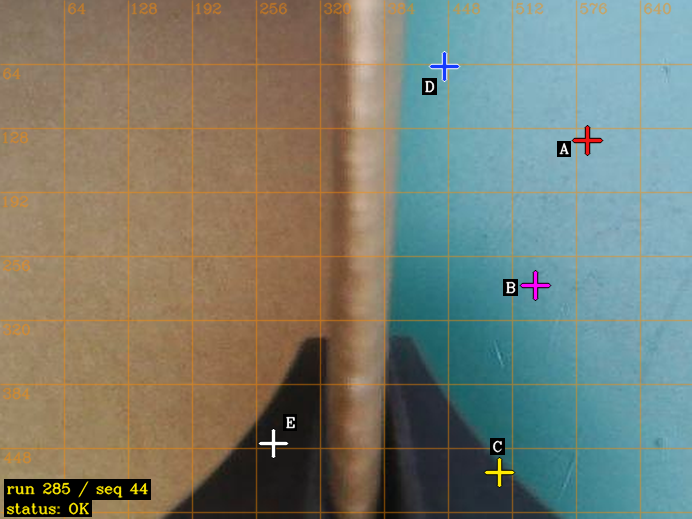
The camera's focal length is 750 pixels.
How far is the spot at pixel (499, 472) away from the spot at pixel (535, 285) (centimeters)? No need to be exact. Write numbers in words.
twenty-nine centimetres
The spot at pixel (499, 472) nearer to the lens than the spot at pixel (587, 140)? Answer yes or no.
yes
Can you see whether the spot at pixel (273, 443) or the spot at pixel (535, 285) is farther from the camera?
the spot at pixel (535, 285)
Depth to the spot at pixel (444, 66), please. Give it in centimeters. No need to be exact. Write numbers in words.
thirty-nine centimetres
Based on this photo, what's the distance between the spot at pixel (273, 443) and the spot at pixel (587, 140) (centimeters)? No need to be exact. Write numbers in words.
thirty-one centimetres
